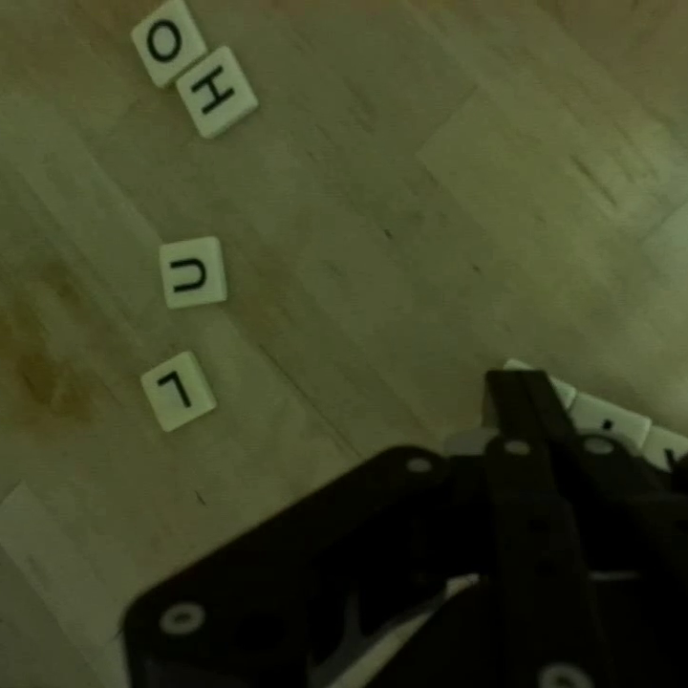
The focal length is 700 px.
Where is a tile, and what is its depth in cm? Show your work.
Pixel: (213, 87)
Edge pixels: (188, 108), (244, 77)
Span in pixels = √((244 − 188)² + (108 − 77)²) = 64 px
Real span ≈ 1.9 cm
Distance from the camera = focal length × real span / span in pixels = 700 × 1.9 / 64 = 20.8 cm
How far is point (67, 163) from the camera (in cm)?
21.7
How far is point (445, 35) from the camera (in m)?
0.18
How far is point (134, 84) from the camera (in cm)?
20.7
